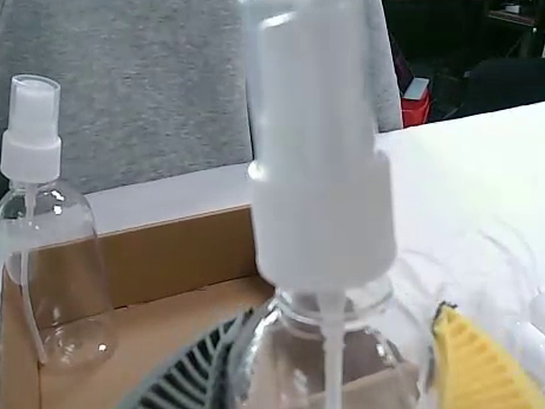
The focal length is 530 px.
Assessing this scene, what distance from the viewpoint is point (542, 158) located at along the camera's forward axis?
46.1 cm

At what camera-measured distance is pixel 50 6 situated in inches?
14.71

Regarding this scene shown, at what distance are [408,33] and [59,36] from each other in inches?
70.51

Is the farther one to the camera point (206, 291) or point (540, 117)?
point (540, 117)

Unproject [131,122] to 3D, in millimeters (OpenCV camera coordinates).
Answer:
(-112, -65, 440)

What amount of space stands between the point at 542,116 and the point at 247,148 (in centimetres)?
31.7

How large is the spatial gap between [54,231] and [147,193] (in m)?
0.206

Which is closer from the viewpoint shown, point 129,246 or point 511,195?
point 129,246

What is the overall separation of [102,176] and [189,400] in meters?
0.384

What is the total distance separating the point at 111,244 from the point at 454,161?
309mm

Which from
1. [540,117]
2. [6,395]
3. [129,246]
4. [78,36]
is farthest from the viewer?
[540,117]

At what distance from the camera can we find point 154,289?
0.328 meters

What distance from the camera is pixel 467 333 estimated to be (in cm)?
10.5

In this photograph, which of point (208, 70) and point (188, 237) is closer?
point (188, 237)

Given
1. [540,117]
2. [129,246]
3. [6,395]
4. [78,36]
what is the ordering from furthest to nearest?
[540,117] > [78,36] > [129,246] > [6,395]

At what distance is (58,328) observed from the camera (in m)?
0.275

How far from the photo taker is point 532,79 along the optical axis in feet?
4.412

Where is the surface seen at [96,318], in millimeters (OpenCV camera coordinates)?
(-92, 60, 285)

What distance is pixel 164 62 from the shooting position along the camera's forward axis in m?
0.427

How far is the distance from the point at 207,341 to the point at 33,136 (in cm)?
16.9

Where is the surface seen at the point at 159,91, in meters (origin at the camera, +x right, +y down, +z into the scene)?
(-0.090, -0.089, 0.437)

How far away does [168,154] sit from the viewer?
0.469m

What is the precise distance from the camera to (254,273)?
0.350m
